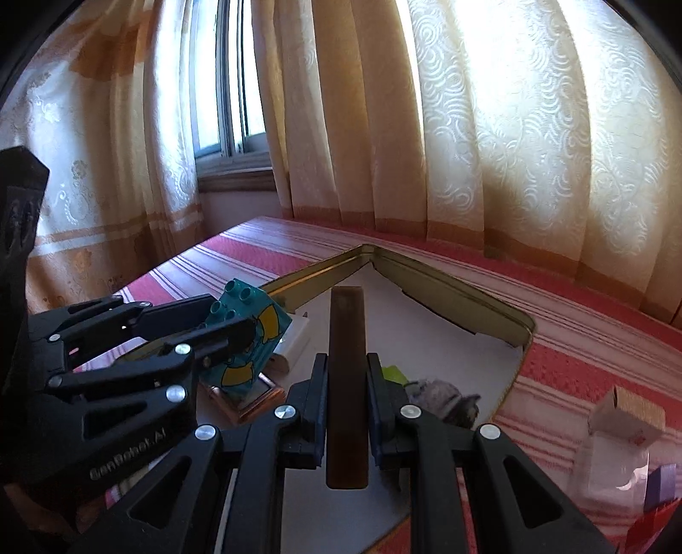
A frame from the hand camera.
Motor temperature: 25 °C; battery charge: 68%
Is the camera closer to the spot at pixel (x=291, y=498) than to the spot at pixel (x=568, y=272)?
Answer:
yes
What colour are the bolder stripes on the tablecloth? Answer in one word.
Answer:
Red
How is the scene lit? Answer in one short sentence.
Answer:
Daylight comes through the window and curtains behind the table, leaving the gripper in shadow.
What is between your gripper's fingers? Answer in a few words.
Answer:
A dark brown rectangular block
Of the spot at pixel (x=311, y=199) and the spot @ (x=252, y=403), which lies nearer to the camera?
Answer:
spot @ (x=252, y=403)
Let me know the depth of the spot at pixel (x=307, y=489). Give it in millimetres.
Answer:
122
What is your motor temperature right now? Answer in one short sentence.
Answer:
My motor temperature is 25 °C.
